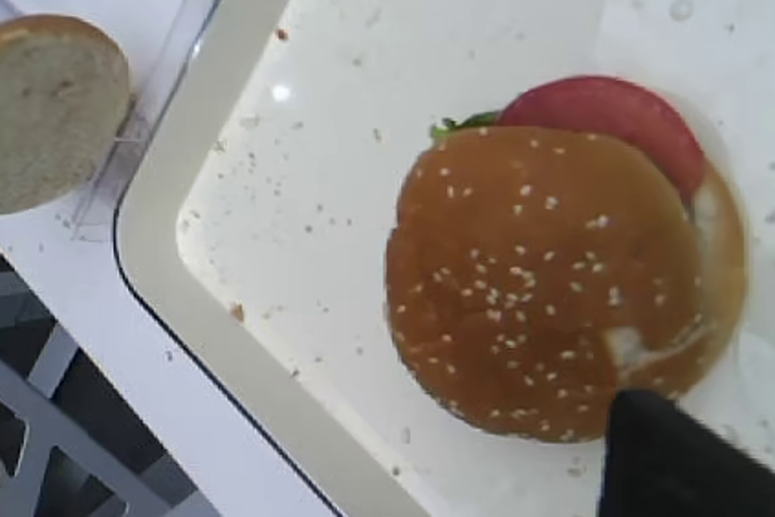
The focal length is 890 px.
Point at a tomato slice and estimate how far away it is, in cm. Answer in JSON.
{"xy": [614, 109], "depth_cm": 23.1}
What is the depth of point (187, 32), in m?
0.31
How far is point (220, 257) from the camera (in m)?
0.34
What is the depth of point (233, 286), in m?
0.34
